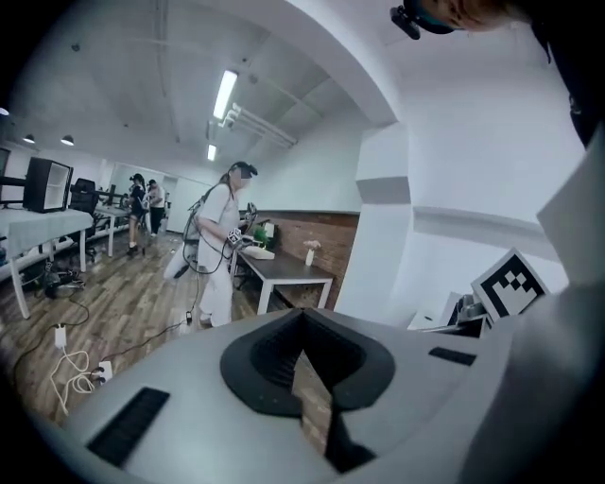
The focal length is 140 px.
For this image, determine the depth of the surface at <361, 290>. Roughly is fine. 102 centimetres
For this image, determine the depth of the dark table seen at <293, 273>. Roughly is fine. 125 centimetres
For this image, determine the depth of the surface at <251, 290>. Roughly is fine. 223 centimetres
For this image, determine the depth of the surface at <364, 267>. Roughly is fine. 104 centimetres
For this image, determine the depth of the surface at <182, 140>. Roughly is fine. 357 centimetres
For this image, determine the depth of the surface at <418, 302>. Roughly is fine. 80 centimetres
